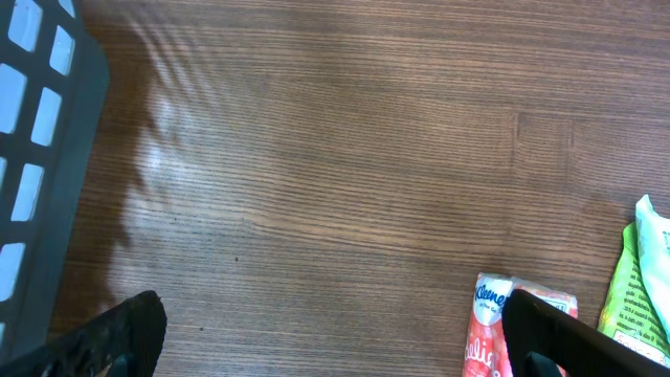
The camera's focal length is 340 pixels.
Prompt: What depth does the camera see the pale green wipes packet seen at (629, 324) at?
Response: 19.1 cm

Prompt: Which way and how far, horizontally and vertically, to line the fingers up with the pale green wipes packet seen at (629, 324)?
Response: 16.8 cm to the right and 8.0 cm down

